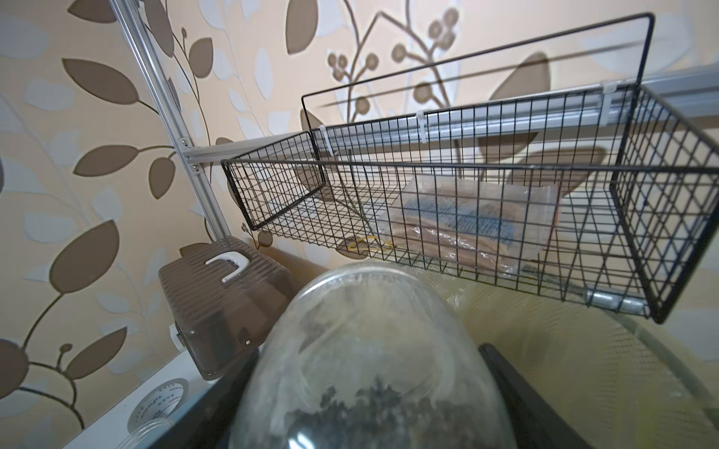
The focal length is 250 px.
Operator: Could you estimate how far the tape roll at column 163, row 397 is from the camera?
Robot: About 0.511 m.
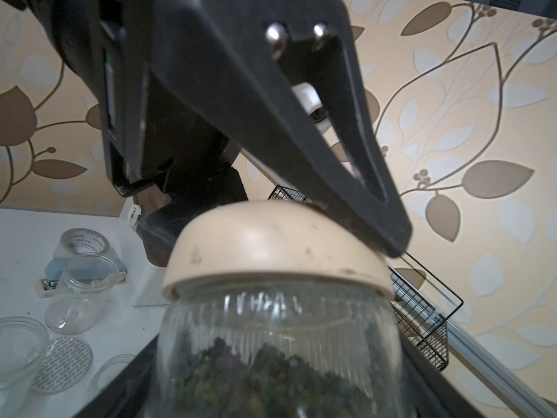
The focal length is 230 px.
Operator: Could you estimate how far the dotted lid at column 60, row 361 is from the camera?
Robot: About 0.397 m.
